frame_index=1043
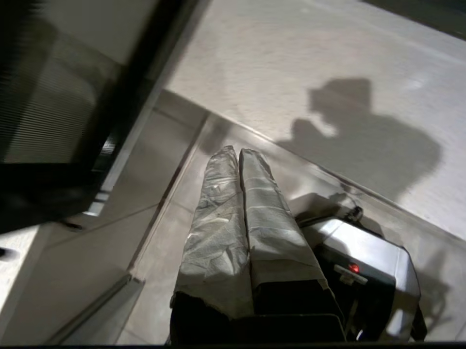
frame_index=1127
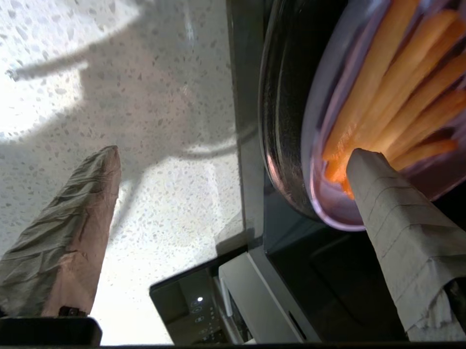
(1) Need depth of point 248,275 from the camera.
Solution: 28.5 centimeters
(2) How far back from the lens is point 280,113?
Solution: 13.6 centimeters
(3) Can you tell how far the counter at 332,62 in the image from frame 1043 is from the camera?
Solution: 39.9 centimeters
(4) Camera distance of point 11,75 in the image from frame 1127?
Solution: 14.5 centimeters
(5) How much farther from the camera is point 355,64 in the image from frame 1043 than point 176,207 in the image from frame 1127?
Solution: 14.0 centimeters
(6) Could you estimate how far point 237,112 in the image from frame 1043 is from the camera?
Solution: 40.8 centimeters
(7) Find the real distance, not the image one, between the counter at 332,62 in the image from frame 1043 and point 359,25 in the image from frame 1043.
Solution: 5.1 centimeters
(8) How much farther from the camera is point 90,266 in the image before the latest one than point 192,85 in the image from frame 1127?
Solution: 59.5 centimeters
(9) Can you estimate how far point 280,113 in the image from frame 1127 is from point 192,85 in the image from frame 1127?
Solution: 7.9 centimeters
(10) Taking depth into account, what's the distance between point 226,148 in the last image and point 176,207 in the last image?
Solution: 6.4 centimeters
